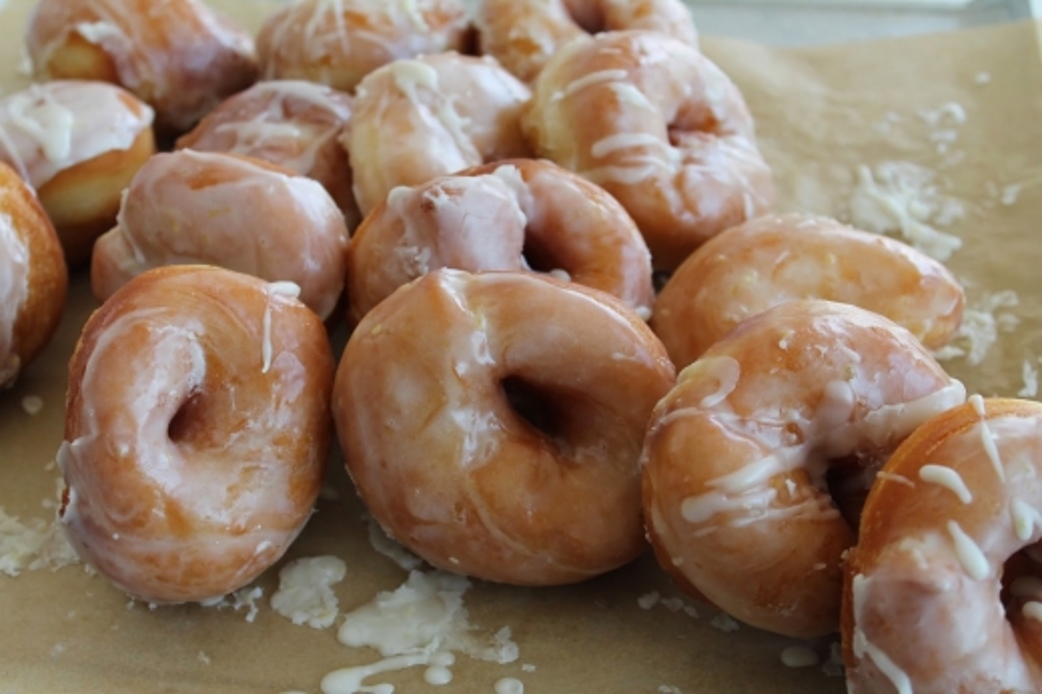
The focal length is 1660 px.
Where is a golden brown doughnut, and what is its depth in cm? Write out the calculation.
Position in the image: (501, 422)
Opposite edges: (357, 329), (642, 526)
Apparent size = √((642 - 357)² + (526 - 329)²) = 346 px
Actual size ≈ 8.7 cm
Distance = focal length · actual size / apparent size = 1660 · 8.7 / 346 = 41.7 cm
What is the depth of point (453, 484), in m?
0.414
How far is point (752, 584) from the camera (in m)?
0.393
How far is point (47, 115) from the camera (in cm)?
52.3
